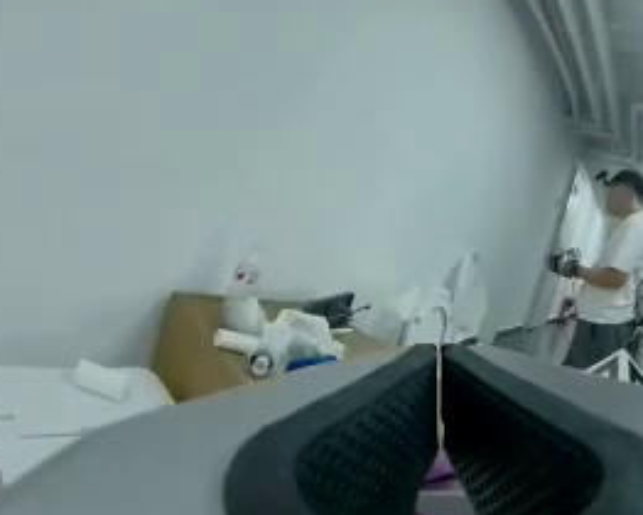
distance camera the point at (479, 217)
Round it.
I'd say 2.09 m.
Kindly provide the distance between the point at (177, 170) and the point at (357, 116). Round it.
I get 0.63 m.
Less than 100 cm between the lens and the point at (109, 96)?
Yes.
